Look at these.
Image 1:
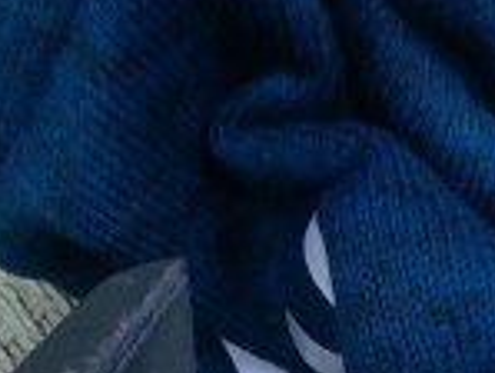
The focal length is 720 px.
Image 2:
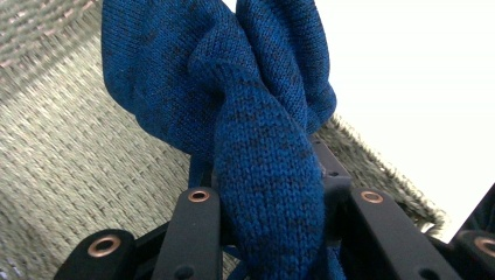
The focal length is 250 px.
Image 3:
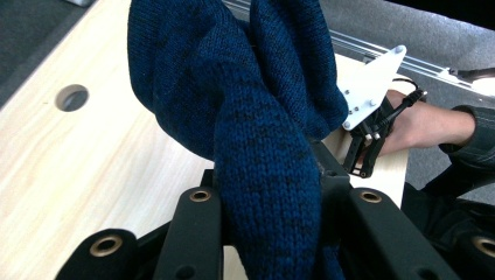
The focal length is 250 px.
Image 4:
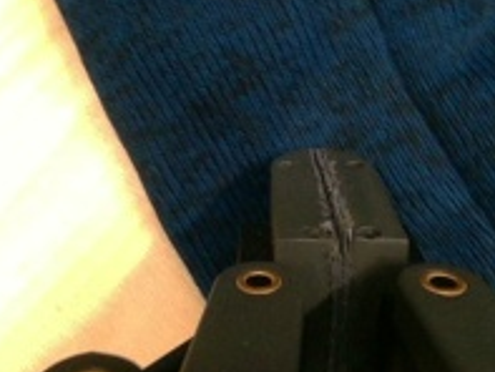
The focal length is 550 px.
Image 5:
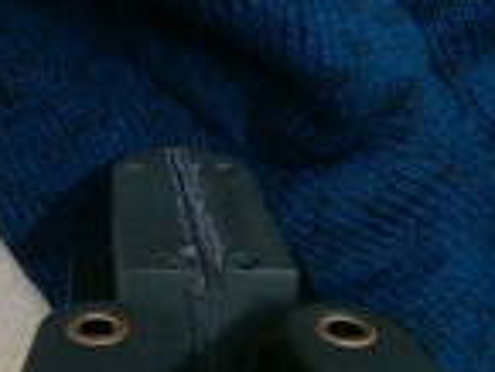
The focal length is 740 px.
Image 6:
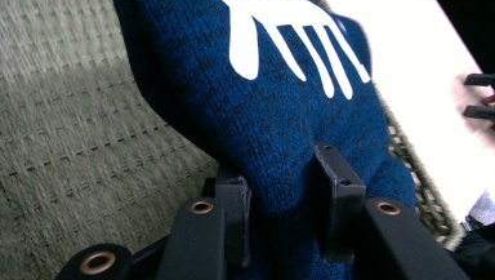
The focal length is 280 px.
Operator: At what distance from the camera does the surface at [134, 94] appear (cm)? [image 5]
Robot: 9.7 cm.
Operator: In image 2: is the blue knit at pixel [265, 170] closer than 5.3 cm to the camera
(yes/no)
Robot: No.
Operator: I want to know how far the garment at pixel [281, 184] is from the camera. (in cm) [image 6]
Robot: 8.5 cm.
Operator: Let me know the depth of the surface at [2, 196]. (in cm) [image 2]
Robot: 25.4 cm.
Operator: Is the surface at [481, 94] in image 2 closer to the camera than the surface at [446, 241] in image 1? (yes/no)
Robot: No.
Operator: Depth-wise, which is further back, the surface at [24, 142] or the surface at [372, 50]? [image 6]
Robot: The surface at [372, 50].
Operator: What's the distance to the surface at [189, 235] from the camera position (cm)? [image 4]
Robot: 10.5 cm.
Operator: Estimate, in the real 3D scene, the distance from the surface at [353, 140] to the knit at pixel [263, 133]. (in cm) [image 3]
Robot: 26.9 cm.
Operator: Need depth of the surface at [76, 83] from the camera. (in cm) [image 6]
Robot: 23.7 cm.
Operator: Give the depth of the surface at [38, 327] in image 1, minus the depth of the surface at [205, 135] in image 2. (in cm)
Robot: 10.1 cm.
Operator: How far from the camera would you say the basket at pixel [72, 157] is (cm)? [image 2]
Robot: 26.3 cm.
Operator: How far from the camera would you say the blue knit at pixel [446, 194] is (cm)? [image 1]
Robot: 11.0 cm.
